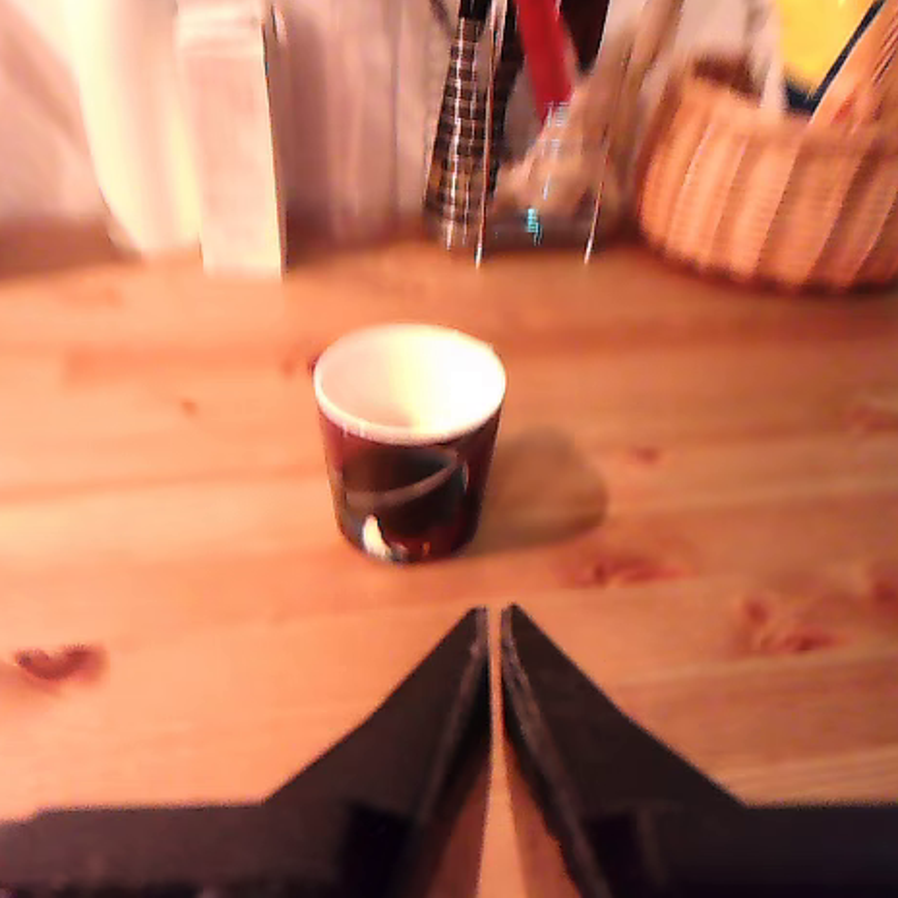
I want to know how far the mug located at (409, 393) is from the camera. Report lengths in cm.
41.6 cm, roughly.
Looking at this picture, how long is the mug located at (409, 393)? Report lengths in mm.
My estimate is 109 mm.
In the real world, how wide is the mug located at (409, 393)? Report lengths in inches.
That'd be about 2.8 in.
